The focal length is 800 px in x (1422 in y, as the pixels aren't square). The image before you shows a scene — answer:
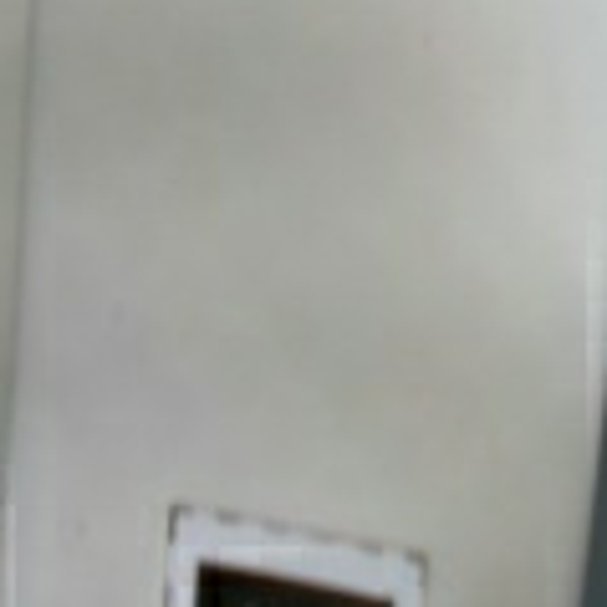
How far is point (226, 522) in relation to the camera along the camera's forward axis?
7.9 cm

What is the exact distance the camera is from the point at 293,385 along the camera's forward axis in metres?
0.079

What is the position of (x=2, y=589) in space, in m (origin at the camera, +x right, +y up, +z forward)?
(-0.029, -0.016, 0.077)

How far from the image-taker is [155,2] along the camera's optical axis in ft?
0.240

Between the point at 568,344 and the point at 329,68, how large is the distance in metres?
0.028

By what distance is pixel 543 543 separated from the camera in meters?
0.084

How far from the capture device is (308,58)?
75 mm

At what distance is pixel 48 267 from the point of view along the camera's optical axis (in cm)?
7.4

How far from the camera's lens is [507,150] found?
7.9 centimetres

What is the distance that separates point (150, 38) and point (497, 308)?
0.037 metres

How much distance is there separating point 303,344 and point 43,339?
0.082 ft

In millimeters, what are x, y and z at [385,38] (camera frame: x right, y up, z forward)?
(8, 14, 76)

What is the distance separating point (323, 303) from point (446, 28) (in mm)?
19

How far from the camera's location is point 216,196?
7.6cm

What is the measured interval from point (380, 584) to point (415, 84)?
0.092 ft

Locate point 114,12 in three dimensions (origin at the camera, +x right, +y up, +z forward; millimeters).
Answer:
(-17, 15, 73)

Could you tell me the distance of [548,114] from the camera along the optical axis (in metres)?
0.080
